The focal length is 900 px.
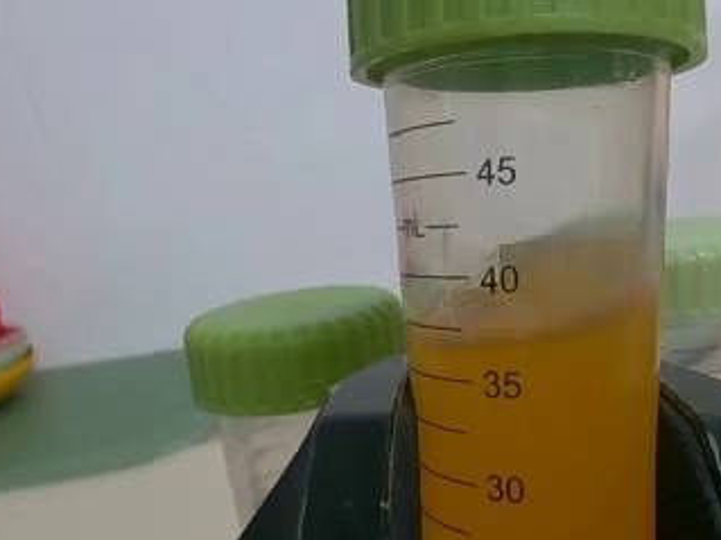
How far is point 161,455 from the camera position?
0.434 m

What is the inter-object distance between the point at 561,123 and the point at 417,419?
0.034 m

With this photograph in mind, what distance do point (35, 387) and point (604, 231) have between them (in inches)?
22.25

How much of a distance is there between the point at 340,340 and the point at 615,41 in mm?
74

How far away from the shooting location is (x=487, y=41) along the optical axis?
7.2 cm

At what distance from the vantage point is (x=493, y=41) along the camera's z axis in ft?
0.237

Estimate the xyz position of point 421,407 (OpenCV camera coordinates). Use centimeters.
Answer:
(0.6, 1.3, 8.6)

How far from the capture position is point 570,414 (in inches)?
3.05

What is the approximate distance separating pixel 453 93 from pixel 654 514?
1.70 inches

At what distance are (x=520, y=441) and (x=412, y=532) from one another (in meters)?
0.013

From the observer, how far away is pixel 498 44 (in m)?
0.073

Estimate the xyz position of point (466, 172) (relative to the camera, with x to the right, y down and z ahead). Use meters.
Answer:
(0.009, -0.008, 0.077)

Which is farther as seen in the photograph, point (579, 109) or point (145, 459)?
point (145, 459)

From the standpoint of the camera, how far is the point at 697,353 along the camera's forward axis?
0.144m

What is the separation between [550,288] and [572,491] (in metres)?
0.019

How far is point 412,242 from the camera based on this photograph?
84 mm

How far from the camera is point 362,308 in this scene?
14.1cm

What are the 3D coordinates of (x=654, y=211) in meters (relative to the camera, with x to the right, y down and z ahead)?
(0.027, -0.005, 0.080)

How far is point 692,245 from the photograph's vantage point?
0.480 ft
